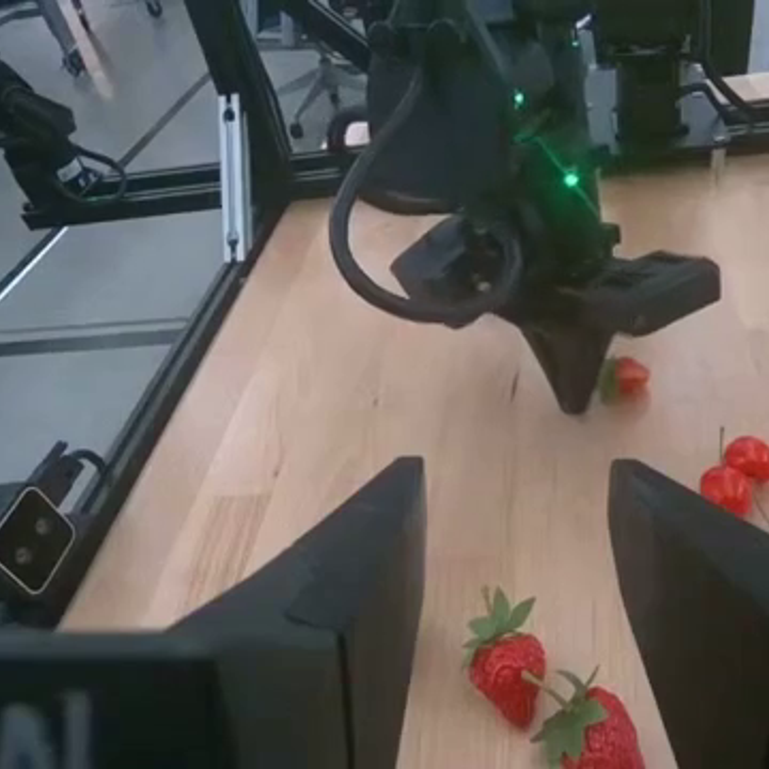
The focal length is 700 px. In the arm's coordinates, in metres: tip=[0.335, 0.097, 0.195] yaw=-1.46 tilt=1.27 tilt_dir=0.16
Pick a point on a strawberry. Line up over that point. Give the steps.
Strawberry: at (631, 379)
Spot straight below the gripper: below the picture
Offset right in the picture ≈ 0.060 m
Offset up in the picture ≈ 0.253 m
Picture right, in the arm's axes = (cos(yaw), sin(yaw)) = (cos(-1.46), sin(-1.46)) = (0.111, -0.994)
Picture up, in the arm's axes = (-sin(yaw), cos(yaw)) = (0.994, 0.111)
Move = offset right * picture right + offset up * picture up = 0.060 * (0.111, -0.994) + 0.253 * (0.994, 0.111) = (0.258, -0.032) m
New position = tip + move = (0.335, 0.097) + (0.258, -0.032) = (0.593, 0.065) m
Distance to move = sqrt(0.258^2 + (-0.032)^2) = 0.260 m
Lined up before moving (within 0.02 m)? 0.260 >= 0.02, so no
